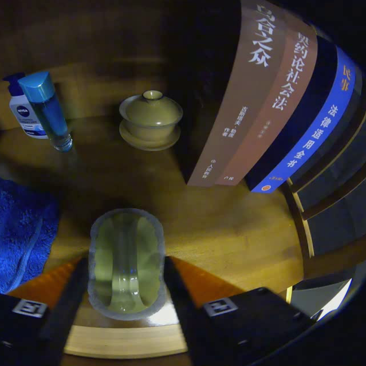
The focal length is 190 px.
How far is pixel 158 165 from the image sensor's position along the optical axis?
250 mm

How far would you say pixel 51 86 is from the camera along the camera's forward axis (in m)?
0.142

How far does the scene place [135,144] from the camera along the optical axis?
9.57 inches

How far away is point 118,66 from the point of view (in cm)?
20.3

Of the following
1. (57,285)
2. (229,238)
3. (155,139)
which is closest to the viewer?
(57,285)

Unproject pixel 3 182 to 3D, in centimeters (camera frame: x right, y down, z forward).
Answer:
(-18.2, -0.1, 12.9)

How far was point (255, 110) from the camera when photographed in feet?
0.447

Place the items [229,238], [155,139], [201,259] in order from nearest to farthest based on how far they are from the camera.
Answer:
[201,259]
[229,238]
[155,139]

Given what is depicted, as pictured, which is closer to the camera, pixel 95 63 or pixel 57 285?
pixel 57 285

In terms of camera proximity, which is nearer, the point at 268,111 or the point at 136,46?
the point at 268,111

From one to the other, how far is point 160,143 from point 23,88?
0.187 m

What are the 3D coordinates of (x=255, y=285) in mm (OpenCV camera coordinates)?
(102, 139, 187)

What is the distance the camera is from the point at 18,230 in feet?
0.367

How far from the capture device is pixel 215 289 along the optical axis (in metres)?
0.095

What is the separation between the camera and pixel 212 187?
0.248 meters

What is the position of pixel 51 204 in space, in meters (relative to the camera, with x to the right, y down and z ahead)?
(-0.130, 0.025, 0.154)

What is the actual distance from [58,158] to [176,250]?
21.3 cm

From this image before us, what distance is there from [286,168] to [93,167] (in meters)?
0.248

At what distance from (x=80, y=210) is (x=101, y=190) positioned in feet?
0.124

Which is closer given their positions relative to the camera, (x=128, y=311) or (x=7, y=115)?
(x=128, y=311)

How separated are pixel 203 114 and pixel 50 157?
21.7 cm

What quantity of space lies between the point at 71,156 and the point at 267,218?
0.293 meters

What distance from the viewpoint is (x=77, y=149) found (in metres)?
0.237
